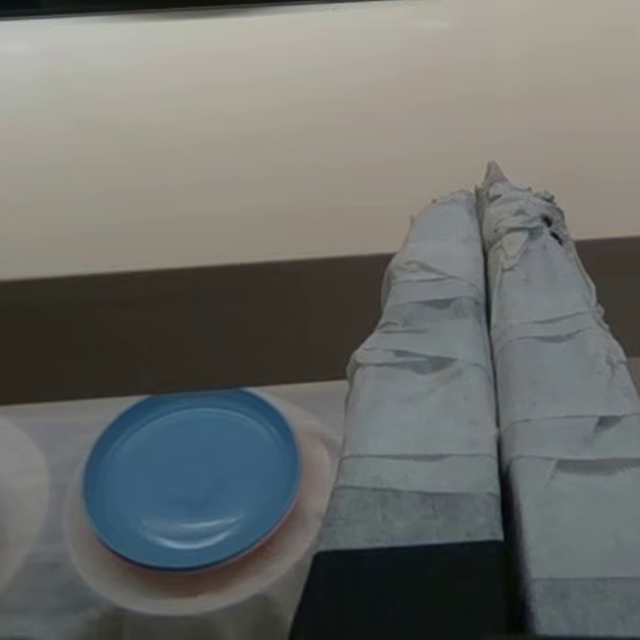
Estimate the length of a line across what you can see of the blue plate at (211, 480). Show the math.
True size ≈ 18.9 cm
Endpoints: (82, 487), (300, 476)
Size in pixels = √((300 − 82)² + (487 − 476)²) = 218 px
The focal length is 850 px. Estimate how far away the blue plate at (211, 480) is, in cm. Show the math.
Depth = focal length × true size / size in pixels = 850 × 18.9 / 218 = 73.7 cm
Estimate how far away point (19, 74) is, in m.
0.511
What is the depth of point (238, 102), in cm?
48.4
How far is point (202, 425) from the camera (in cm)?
80.0
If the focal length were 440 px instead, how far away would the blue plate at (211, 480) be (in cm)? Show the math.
Depth = focal length × true size / size in pixels = 440 × 18.9 / 218 = 38.1 cm
